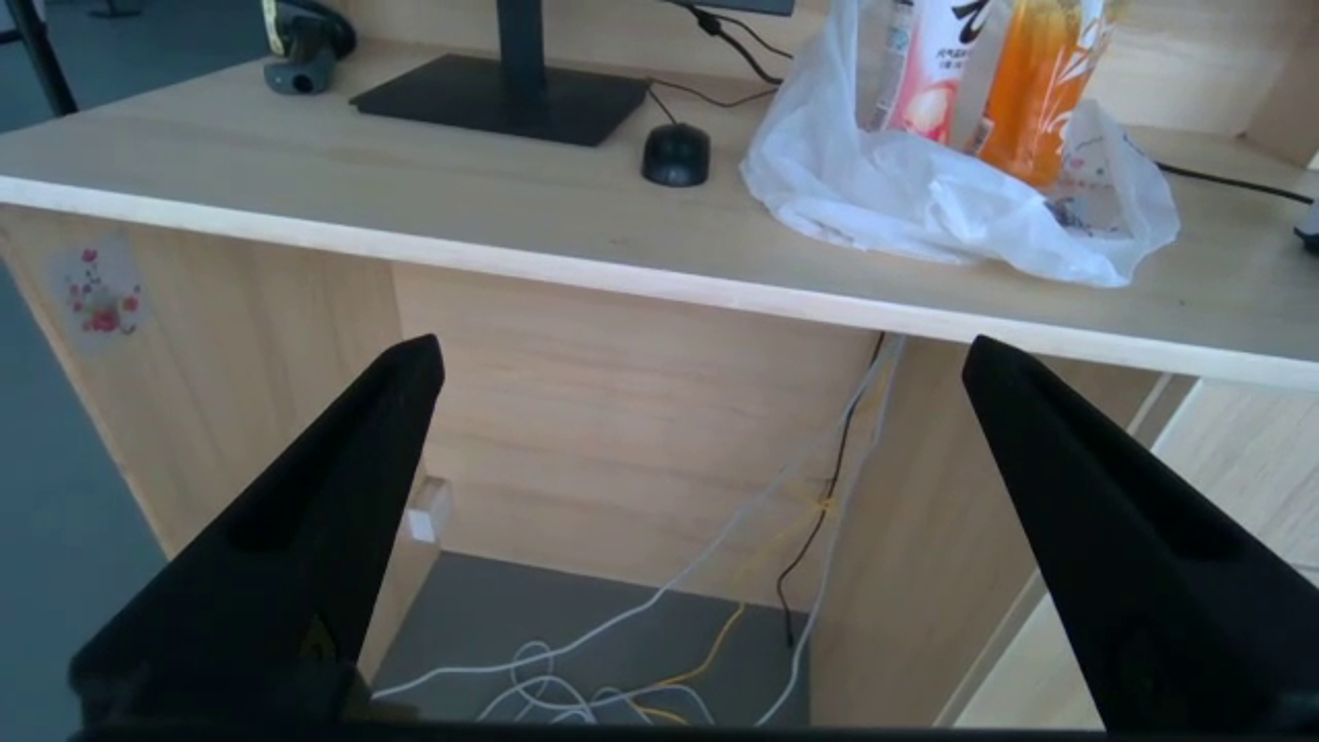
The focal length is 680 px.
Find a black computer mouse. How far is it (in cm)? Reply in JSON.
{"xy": [674, 163], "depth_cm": 51.2}
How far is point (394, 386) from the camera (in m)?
0.110
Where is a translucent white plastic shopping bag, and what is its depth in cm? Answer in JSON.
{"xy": [876, 192], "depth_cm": 42.7}
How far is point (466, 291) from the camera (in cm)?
99.7
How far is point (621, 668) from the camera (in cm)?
122.8
